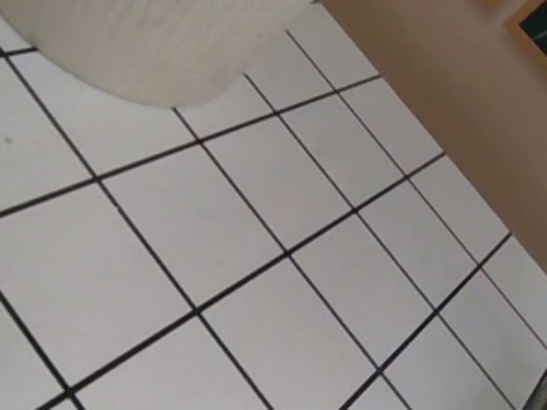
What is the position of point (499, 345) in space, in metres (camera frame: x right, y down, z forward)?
(0.181, 0.114, 0.593)

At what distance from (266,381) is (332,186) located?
203 mm

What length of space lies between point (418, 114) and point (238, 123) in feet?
1.023

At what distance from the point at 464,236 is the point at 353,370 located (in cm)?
23.5

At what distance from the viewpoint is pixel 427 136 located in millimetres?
732

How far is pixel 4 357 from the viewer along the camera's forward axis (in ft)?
1.104

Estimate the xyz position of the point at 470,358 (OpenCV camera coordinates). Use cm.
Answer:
(14.9, 11.7, 55.8)

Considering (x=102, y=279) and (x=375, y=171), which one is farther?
(x=375, y=171)

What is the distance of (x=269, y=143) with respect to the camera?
56.6cm

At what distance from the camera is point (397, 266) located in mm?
573

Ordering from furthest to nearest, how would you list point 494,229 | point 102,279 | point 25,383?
point 494,229
point 102,279
point 25,383

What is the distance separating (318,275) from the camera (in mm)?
508

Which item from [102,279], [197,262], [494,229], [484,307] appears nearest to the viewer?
[102,279]

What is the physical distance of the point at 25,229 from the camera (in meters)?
0.385

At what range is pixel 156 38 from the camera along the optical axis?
0.451 metres

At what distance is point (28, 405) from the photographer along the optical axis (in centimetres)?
32.9

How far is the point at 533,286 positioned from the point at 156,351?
1.383 feet

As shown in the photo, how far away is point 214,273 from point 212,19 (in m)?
0.153

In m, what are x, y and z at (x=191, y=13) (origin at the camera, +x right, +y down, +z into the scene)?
(-0.049, -0.113, 0.440)

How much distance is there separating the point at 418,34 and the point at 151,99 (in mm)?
384

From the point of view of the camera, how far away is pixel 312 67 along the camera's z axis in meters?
0.673

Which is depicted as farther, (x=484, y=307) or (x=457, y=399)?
(x=484, y=307)

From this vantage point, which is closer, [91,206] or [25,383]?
[25,383]
